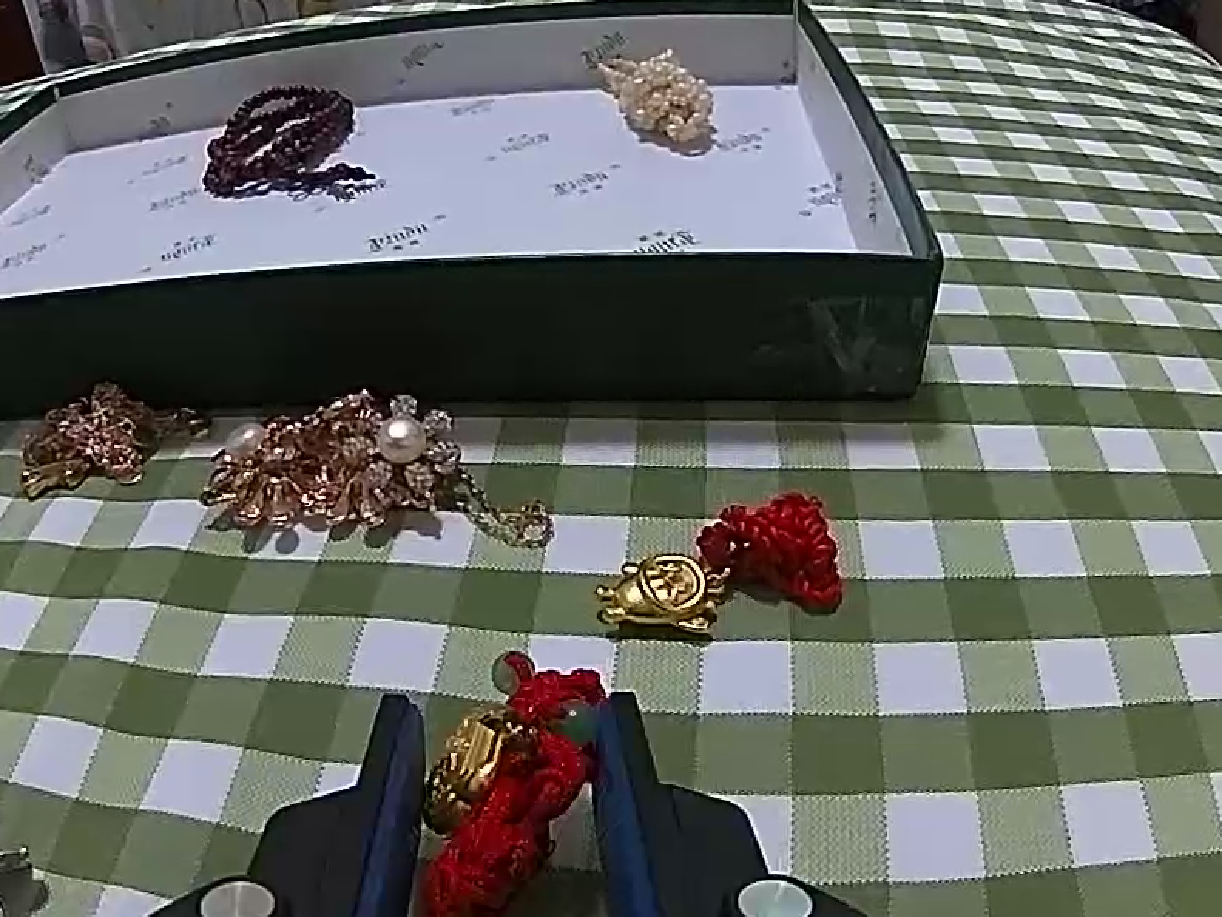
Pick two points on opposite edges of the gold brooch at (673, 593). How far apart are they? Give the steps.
Real size: about 2.2 cm
Endpoints: (598, 586), (725, 598)
Apparent size = sqrt((725 - 598)^2 + (598 - 586)^2) = 128 px
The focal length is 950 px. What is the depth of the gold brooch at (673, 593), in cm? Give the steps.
Depth = focal length * real size / apparent size = 950 * 2.2 / 128 = 16.3 cm
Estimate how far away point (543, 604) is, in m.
0.164
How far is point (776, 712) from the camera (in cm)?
14.1
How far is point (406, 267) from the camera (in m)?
0.184
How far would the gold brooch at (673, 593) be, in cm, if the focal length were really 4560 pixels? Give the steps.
Depth = focal length * real size / apparent size = 4560 * 2.2 / 128 = 78.4 cm
